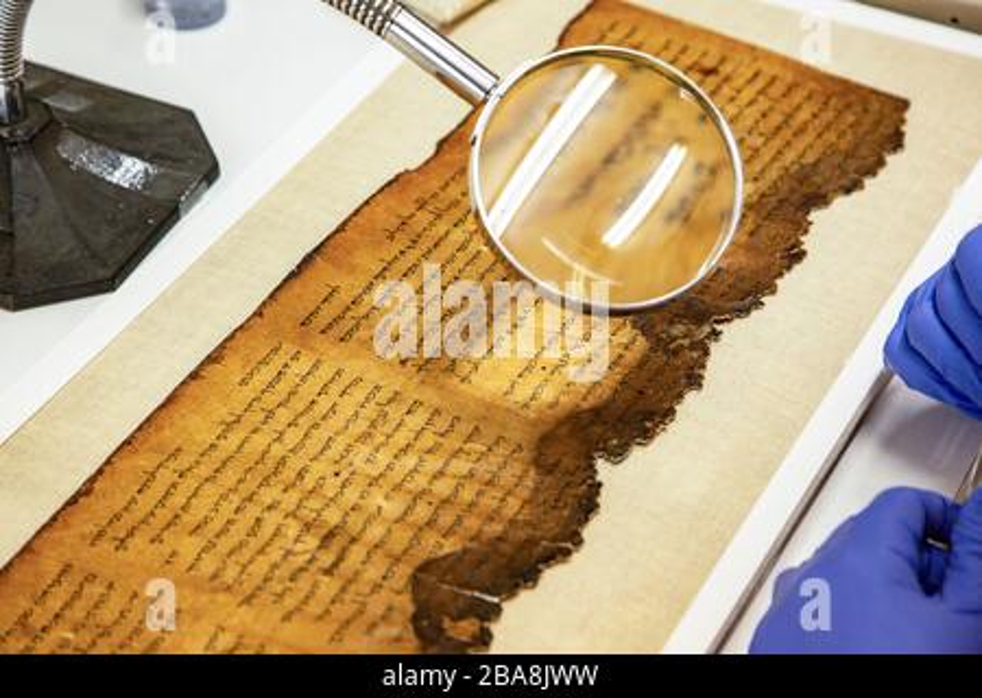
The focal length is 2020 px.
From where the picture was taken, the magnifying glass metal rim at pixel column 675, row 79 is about 762 mm away.
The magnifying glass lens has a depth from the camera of 761 mm.
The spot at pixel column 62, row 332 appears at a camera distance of 853 mm.
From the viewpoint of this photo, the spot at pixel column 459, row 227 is 894 mm away.
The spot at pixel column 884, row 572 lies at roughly 753 mm from the camera.
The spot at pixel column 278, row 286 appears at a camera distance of 864 mm.
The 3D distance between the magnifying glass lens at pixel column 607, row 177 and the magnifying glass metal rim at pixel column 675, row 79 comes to 45 mm.
